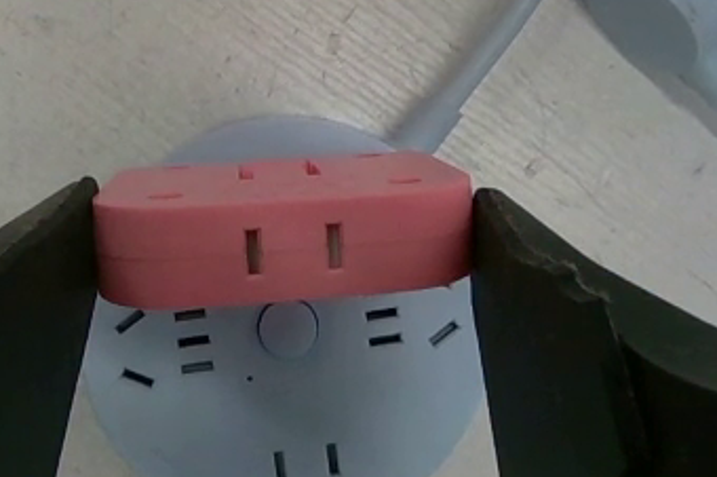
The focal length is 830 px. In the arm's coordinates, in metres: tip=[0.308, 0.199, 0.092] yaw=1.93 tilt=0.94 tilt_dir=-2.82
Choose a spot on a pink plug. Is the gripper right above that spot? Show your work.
Pink plug: pixel (279, 226)
Spot straight below the gripper: (286, 207)
Gap right in the image ≈ -0.001 m
Gap up in the image ≈ -0.002 m
Image right, in the arm's axes = (cos(yaw), sin(yaw)) = (cos(1.93), sin(1.93)) = (-0.352, 0.936)
Image up, in the arm's axes = (-sin(yaw), cos(yaw)) = (-0.936, -0.352)
Move = gap right * image right + gap up * image up = -0.001 * (-0.352, 0.936) + (-0.002) * (-0.936, -0.352) = (0.002, 0.000) m
Target = tip + move = (0.308, 0.199) + (0.002, 0.000) = (0.310, 0.199) m
Length of the move = sqrt(0.002^2 + 0.000^2) = 0.002 m
Lined up (within 0.02 m)? 0.002 < 0.02, so yes
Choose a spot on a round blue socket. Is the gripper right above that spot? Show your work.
Round blue socket: pixel (279, 452)
Spot straight below the gripper: (286, 207)
Gap right in the image ≈ -0.001 m
Gap up in the image ≈ -0.062 m
Image right, in the arm's axes = (cos(yaw), sin(yaw)) = (cos(1.93), sin(1.93)) = (-0.352, 0.936)
Image up, in the arm's axes = (-sin(yaw), cos(yaw)) = (-0.936, -0.352)
Move = gap right * image right + gap up * image up = -0.001 * (-0.352, 0.936) + (-0.062) * (-0.936, -0.352) = (0.058, 0.021) m
Target = tip + move = (0.308, 0.199) + (0.058, 0.021) = (0.366, 0.220) m
Length of the move = sqrt(0.058^2 + 0.021^2) = 0.062 m
Lined up (within 0.02 m)? 0.062 >= 0.02, so no
